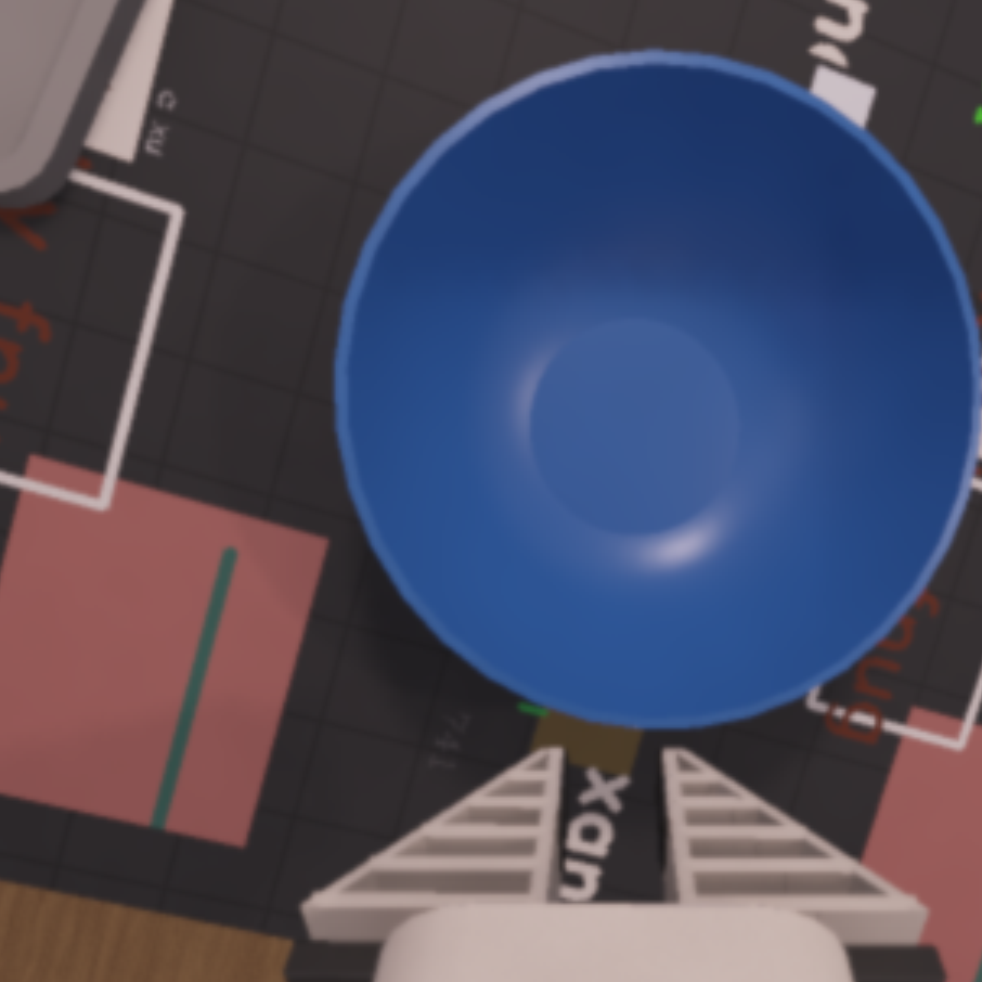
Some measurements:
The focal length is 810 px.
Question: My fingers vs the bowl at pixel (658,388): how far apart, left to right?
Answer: 1.5 cm right

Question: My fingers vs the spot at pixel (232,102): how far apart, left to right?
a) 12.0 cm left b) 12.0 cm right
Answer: a

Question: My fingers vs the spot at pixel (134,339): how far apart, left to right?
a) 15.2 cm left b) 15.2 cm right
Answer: a

